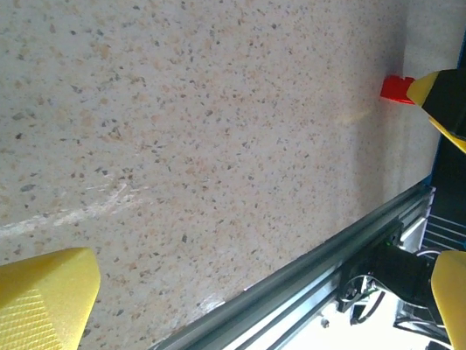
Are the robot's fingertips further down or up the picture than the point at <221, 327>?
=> The robot's fingertips are further up in the picture.
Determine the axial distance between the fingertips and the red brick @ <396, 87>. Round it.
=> I'd say 29 cm.
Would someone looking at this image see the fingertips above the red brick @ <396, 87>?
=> No.
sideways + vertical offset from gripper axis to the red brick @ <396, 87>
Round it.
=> Shift 14 cm to the right and 4 cm down.
